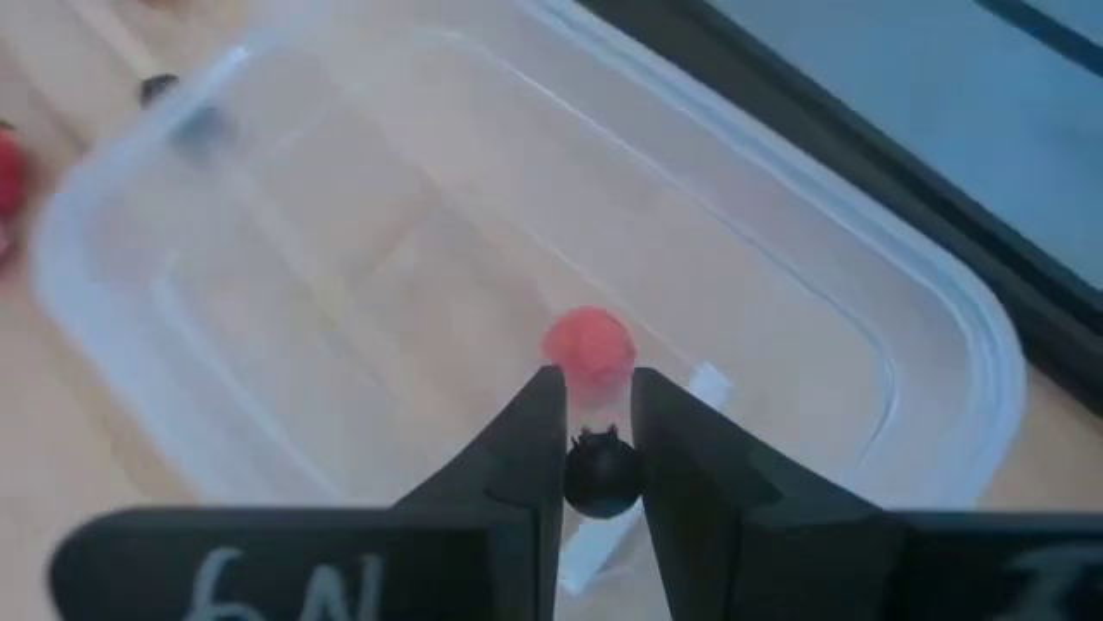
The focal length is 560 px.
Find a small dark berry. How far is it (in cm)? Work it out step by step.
Pixel: (598, 478)
Opposite edges: (604, 432), (604, 518)
Size in pixels = 518 - 432 = 86 px
Actual size ≈ 1.4 cm
Distance from the camera = focal length * actual size / size in pixels = 560 * 1.4 / 86 = 9.1 cm
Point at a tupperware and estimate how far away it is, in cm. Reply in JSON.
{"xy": [519, 311], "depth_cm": 18.9}
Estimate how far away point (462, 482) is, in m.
0.062
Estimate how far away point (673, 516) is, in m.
0.079
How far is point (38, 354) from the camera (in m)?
0.193
